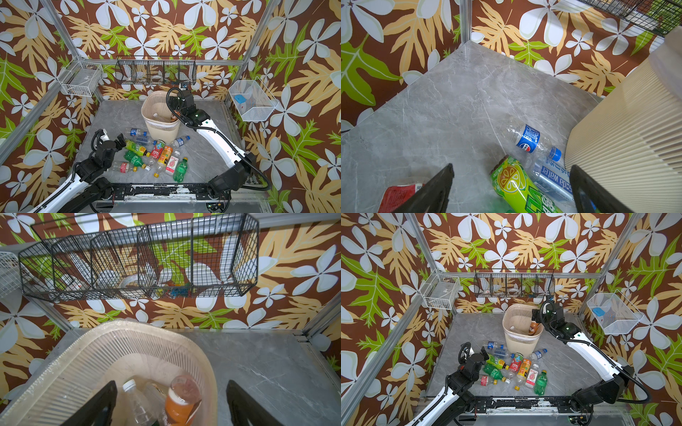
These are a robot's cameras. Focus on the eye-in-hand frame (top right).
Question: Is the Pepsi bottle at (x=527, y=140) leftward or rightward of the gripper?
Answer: right

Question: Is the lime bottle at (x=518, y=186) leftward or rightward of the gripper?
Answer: right

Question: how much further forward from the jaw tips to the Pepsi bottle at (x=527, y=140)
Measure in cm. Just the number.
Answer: 16.0

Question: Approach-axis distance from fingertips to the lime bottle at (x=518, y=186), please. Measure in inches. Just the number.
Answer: 2.7

